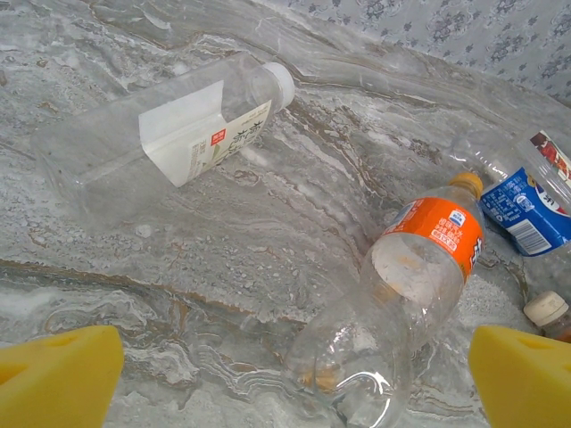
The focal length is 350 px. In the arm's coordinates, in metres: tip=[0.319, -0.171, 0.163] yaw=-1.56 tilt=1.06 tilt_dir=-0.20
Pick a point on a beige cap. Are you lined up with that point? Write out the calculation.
Beige cap: pixel (548, 307)
Going straight down, the gripper lands at: (207, 397)
Error right in the image ~ 0.285 m
Error up in the image ~ 0.079 m
Image right, in the arm's axes = (cos(yaw), sin(yaw)) = (cos(-1.56), sin(-1.56)) = (0.011, -1.000)
Image up, in the arm's axes = (-sin(yaw), cos(yaw)) = (1.000, 0.011)
Move = error right * image right + error up * image up = 0.285 * (0.011, -1.000) + 0.079 * (1.000, 0.011) = (0.082, -0.284) m
Goal = tip + move = (0.319, -0.171) + (0.082, -0.284) = (0.401, -0.455) m
Length of the move = sqrt(0.082**2 + (-0.284)**2) = 0.296 m
Lined up (within 0.02 m)? 0.296 >= 0.02, so no
